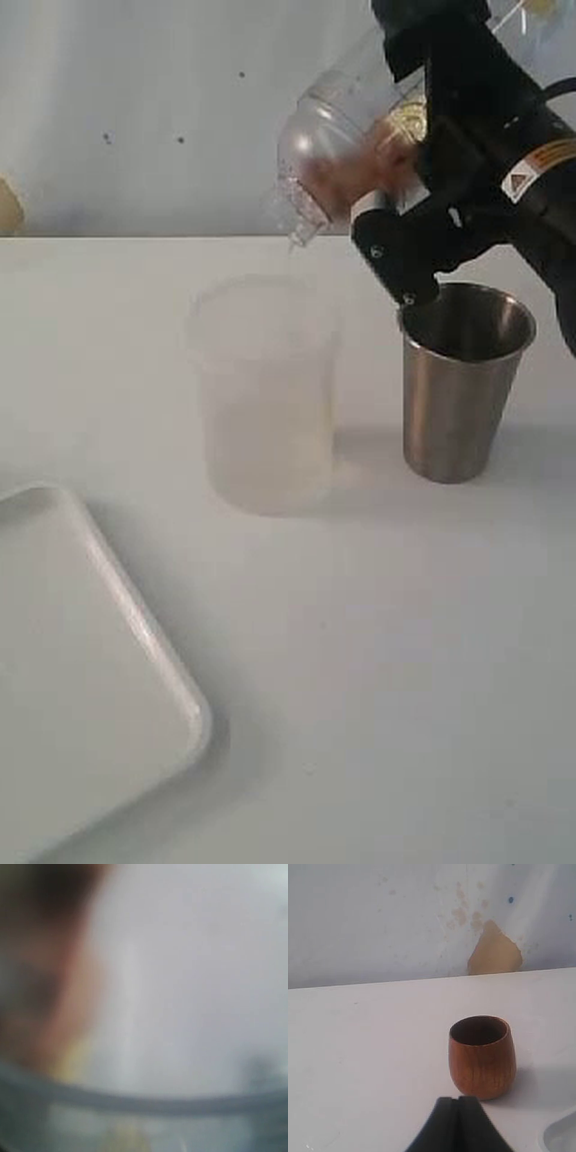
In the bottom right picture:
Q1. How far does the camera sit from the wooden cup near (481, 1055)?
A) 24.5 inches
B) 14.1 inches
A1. B

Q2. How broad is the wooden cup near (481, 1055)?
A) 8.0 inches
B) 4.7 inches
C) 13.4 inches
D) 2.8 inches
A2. D

